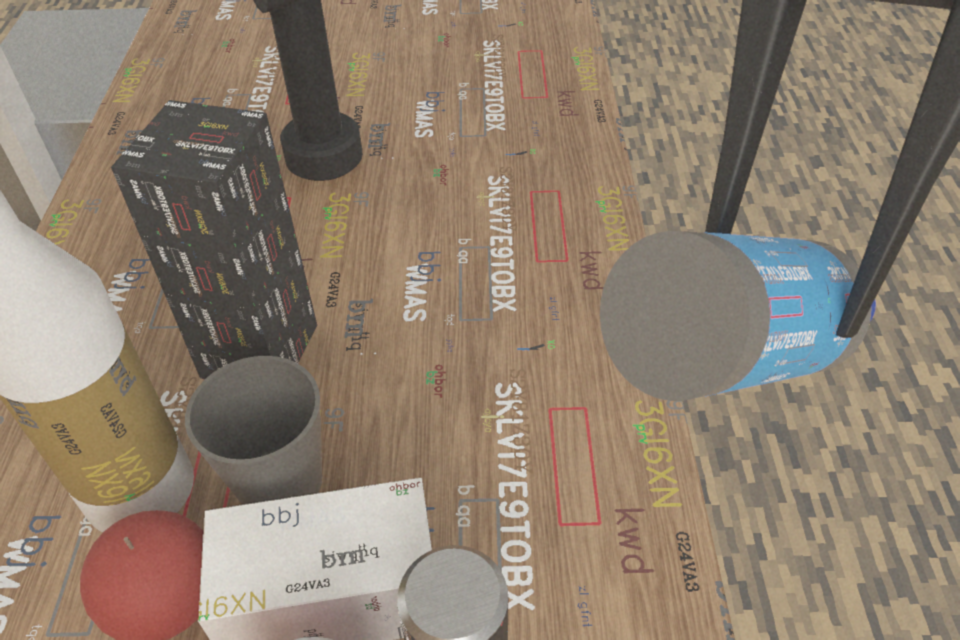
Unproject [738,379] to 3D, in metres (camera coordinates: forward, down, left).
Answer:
(0.289, 0.020, -0.088)

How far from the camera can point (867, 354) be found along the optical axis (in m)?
1.594

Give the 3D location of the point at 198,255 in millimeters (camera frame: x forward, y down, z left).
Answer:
(552, -42, 184)

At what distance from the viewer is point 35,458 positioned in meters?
0.616

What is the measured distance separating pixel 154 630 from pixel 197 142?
291mm

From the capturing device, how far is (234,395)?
56.8 centimetres

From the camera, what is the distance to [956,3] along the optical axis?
291 millimetres

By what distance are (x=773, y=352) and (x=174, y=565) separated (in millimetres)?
363

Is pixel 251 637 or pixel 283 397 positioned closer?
pixel 251 637

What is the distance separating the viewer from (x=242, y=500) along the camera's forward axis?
560 millimetres

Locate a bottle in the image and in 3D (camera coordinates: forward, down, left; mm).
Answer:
[725, 312], at (279, -2, -81)

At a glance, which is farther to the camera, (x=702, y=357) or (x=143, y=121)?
(x=143, y=121)

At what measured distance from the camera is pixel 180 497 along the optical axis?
581 mm

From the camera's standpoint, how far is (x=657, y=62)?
2.301m

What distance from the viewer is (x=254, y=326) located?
0.594 meters

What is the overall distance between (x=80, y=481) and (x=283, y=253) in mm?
201

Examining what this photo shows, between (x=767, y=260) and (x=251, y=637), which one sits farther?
(x=251, y=637)

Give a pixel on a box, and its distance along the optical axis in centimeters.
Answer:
(219, 233), 53.1 centimeters

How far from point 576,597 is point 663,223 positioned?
4.648 ft
